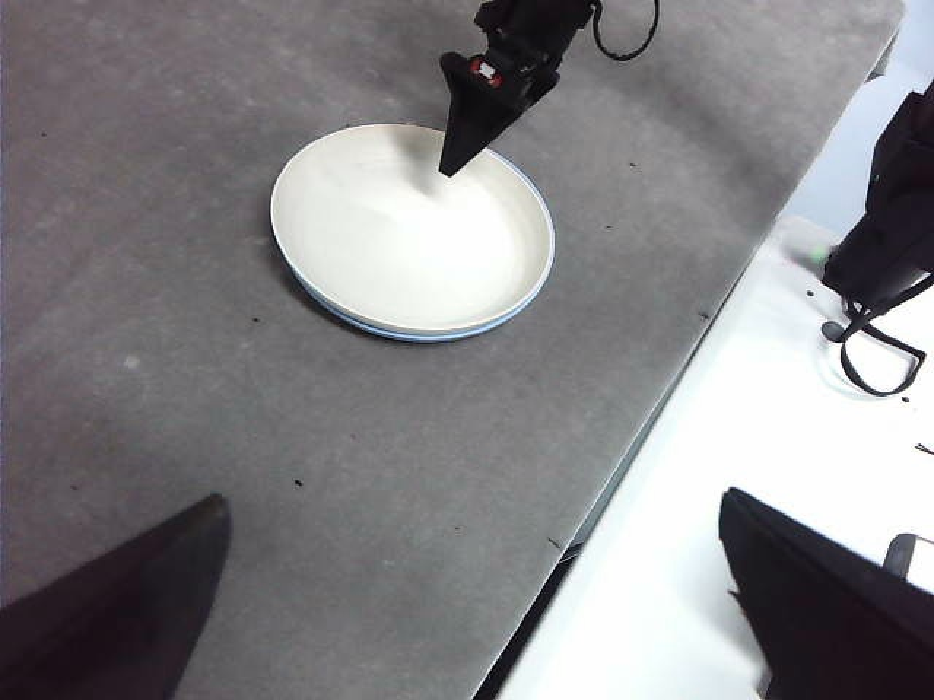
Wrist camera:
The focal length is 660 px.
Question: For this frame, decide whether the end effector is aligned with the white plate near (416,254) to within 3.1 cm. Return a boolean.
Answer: false

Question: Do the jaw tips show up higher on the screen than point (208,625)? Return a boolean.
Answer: true

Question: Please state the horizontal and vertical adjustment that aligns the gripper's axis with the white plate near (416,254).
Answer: 4.7 cm left, 3.5 cm down

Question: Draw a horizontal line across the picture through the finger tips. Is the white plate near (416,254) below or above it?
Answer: above

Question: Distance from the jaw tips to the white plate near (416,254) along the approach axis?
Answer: 38.4 cm

